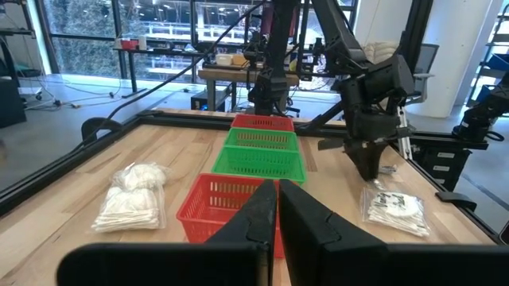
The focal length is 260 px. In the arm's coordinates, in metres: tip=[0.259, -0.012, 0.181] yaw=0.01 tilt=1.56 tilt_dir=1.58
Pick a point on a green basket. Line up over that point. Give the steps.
Green basket: pixel (255, 162)
Going straight down, the gripper lands: below the image
Error right in the image ≈ -0.003 m
Error up in the image ≈ 0.371 m
Image right, in the arm's axes = (cos(yaw), sin(yaw)) = (cos(0.01), sin(0.01)) = (1.000, 0.010)
Image up, in the arm's axes = (-sin(yaw), cos(yaw)) = (-0.010, 1.000)
Move = error right × image right + error up × image up = -0.003 × (1.000, 0.010) + 0.371 × (-0.010, 1.000) = (-0.007, 0.371) m
Target = tip + move = (0.259, -0.012) + (-0.007, 0.371) = (0.252, 0.359) m
Distance to move = √((-0.007)² + 0.371²) = 0.371 m
Already lined up (within 0.02 m)? 0.371 ≥ 0.02, so no
